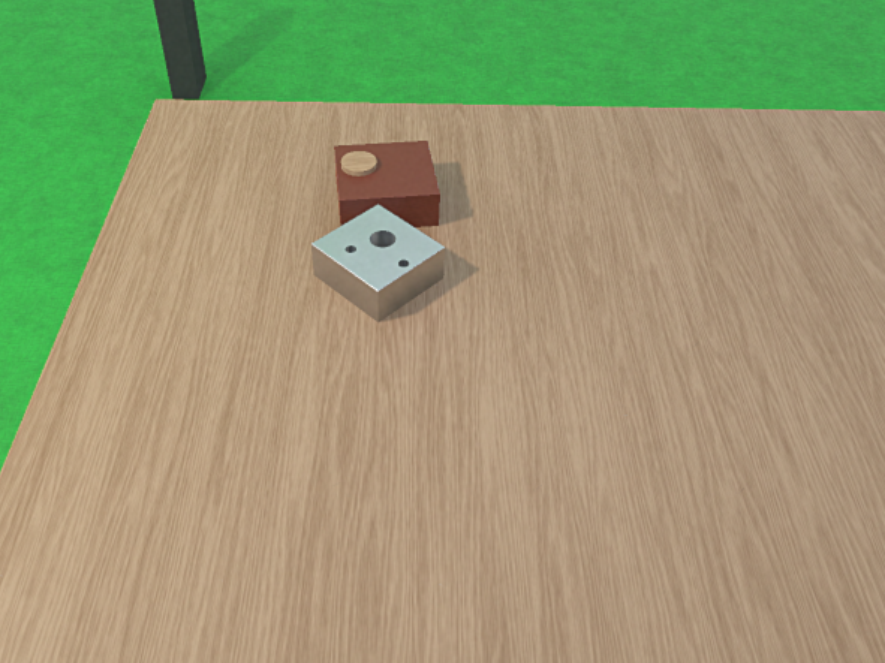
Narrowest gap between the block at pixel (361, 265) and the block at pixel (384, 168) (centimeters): 1.1 centimeters
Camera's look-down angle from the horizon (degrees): 46 deg
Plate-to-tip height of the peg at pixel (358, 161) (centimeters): 0.7 centimeters
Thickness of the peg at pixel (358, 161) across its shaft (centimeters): 4.6 centimeters
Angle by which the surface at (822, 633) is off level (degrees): 0 deg
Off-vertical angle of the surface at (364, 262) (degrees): 90 deg
